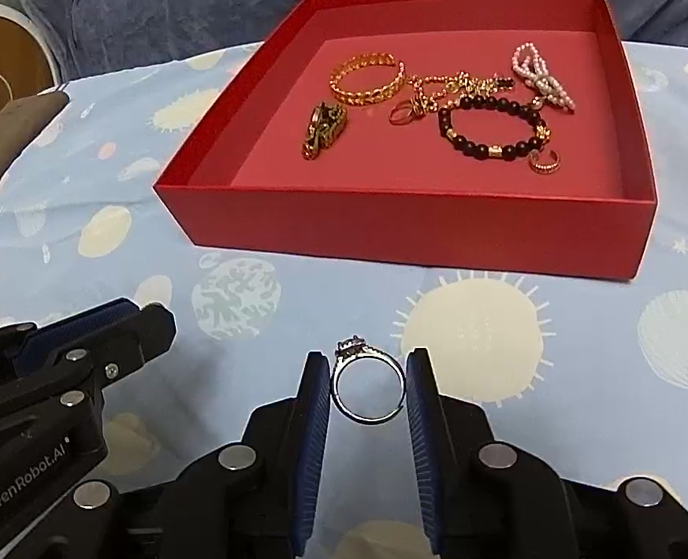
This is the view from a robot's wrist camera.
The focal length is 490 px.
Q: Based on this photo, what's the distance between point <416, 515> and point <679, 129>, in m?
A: 0.260 metres
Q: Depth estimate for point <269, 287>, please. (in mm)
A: 242 millimetres
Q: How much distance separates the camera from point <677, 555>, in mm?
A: 50 millimetres
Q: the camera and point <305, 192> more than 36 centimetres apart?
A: nope
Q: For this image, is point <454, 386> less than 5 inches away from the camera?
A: nope
